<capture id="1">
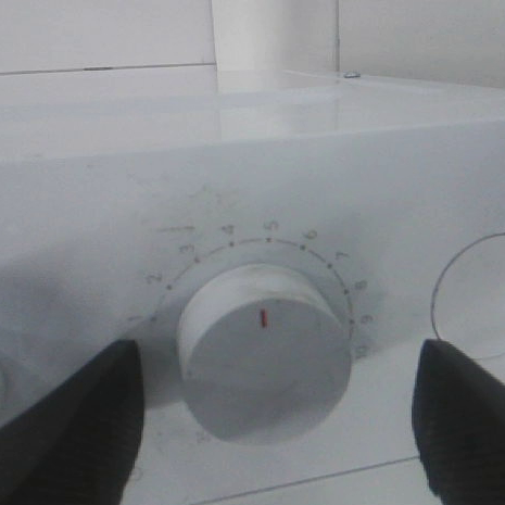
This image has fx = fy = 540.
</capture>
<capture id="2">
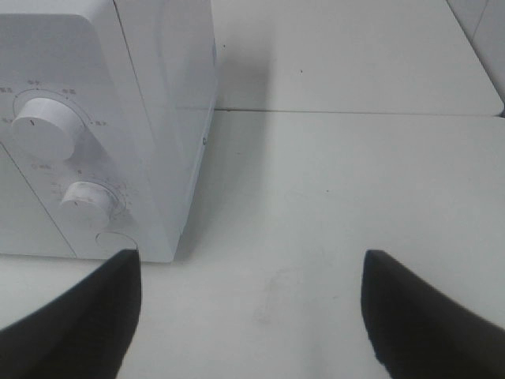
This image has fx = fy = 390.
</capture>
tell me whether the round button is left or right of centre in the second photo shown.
left

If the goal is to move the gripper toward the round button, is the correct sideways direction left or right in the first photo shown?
right

